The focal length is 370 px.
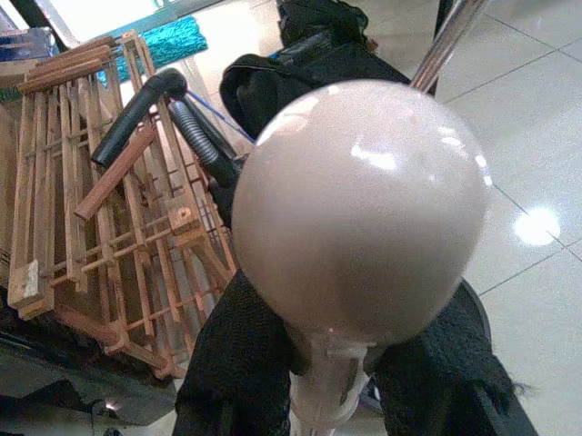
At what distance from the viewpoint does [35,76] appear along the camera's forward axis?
69.2 cm

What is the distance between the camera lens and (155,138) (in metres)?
0.539

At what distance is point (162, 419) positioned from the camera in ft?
2.415

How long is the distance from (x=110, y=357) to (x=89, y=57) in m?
0.535

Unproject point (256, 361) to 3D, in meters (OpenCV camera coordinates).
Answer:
(-0.006, 0.024, 0.063)

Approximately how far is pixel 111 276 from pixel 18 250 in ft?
0.514

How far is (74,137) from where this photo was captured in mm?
599

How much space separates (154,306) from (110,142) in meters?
0.269

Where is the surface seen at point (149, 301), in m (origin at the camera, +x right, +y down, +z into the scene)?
(-0.235, 0.132, 0.609)

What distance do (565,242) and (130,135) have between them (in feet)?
2.884

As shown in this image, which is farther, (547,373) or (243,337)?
(547,373)

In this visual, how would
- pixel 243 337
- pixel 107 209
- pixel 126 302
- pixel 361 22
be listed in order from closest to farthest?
pixel 243 337 < pixel 107 209 < pixel 126 302 < pixel 361 22

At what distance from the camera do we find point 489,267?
0.797 m

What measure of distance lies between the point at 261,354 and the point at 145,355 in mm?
645

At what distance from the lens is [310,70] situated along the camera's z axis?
90.1 centimetres

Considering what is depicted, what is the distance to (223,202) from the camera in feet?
2.274

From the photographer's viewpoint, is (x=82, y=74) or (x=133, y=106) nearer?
(x=133, y=106)

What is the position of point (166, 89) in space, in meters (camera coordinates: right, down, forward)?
(-0.210, -0.218, 0.618)

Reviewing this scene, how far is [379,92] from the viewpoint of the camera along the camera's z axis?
6.4 centimetres

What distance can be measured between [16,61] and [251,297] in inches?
40.18

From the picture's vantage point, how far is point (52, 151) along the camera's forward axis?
0.595 metres

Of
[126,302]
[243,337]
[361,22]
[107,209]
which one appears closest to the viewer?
[243,337]

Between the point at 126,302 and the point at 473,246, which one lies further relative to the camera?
the point at 126,302
